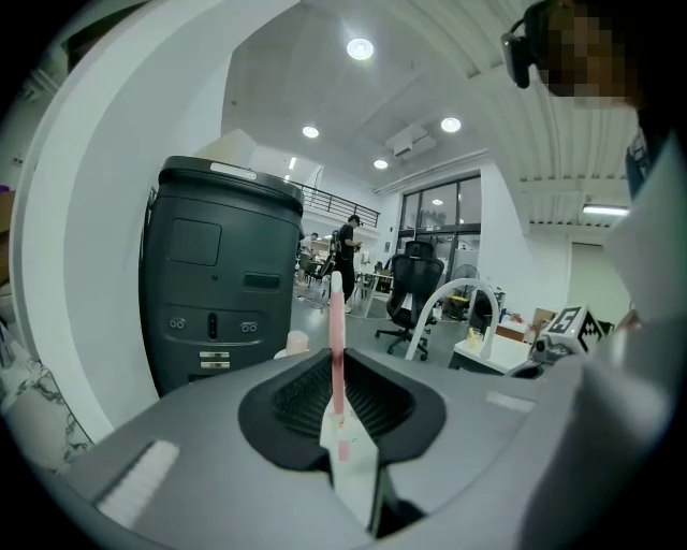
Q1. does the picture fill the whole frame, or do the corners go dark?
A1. the corners go black around a round fisheye view.

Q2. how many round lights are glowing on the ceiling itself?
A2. four

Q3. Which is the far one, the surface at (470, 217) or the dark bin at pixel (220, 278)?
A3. the surface at (470, 217)

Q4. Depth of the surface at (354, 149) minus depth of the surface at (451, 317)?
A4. 140.8 cm

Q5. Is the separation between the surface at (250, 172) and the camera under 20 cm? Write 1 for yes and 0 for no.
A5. 0

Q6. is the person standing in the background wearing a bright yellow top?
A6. no, it's black

